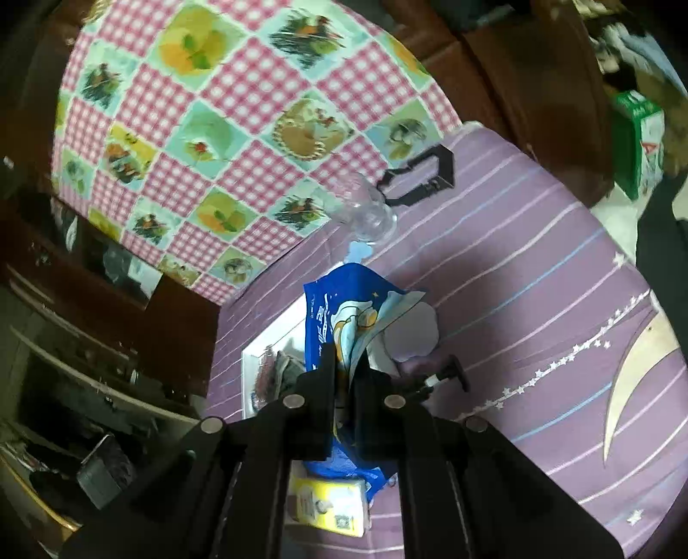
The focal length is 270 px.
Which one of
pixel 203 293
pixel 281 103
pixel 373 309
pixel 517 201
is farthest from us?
pixel 203 293

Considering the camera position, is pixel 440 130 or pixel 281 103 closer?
pixel 281 103

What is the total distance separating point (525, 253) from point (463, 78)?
354 millimetres

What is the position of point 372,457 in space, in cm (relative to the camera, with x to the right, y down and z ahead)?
(0.9, 5.1, 6.5)

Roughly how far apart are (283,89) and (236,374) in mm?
563

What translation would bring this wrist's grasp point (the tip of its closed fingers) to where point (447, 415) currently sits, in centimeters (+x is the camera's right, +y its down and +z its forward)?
(10.2, 9.1, 8.8)

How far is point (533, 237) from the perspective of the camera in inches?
9.04

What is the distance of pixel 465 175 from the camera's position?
0.341 meters

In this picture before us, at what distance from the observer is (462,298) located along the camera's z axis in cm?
26.8

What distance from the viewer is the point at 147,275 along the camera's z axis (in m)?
0.685

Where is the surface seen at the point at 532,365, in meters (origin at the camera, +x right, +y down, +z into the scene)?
(0.171, 0.073, 0.181)

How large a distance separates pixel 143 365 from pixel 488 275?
1.611 m

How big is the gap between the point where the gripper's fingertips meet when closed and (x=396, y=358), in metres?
0.179

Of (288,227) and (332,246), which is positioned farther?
(288,227)

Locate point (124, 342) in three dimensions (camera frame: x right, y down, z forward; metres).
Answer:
(-1.040, 0.284, 0.934)

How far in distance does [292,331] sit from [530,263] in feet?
1.259

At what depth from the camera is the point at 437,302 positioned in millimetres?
289

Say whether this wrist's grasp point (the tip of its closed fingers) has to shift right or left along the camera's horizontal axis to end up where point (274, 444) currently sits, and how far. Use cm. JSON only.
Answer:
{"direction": "left", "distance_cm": 1.8}

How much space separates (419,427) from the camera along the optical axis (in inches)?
2.53

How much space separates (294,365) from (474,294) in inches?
9.53

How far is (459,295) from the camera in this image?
0.272 meters

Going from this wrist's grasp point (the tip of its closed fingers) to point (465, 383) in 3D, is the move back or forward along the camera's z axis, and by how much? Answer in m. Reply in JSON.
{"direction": "forward", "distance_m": 0.086}

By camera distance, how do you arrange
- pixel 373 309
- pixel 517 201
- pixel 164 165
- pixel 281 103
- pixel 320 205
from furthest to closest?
pixel 320 205 > pixel 164 165 > pixel 281 103 > pixel 517 201 > pixel 373 309

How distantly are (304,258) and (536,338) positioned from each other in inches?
17.94

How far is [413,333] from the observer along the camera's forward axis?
0.935 feet

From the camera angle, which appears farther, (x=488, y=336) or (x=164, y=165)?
(x=164, y=165)

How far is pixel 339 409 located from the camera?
9.9cm
